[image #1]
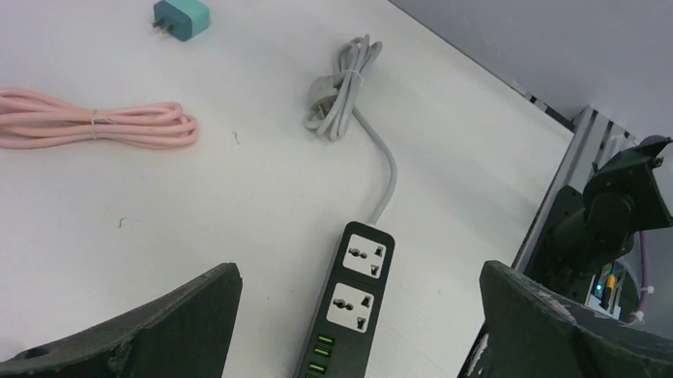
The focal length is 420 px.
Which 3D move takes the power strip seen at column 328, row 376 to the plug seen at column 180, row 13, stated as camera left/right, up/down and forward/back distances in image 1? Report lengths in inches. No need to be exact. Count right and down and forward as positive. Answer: -7, -13, +6
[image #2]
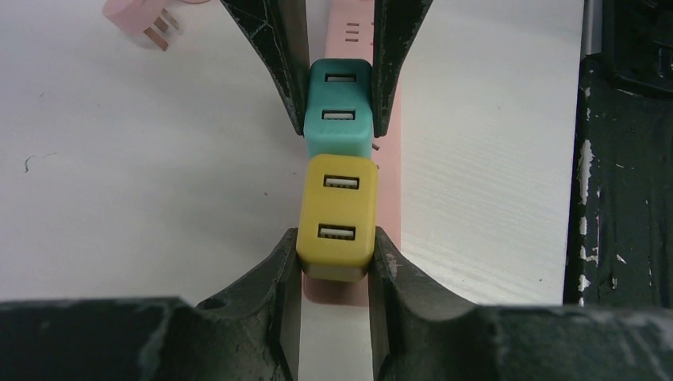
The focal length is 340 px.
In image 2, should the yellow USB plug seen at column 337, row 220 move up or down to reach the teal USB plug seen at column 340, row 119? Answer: up
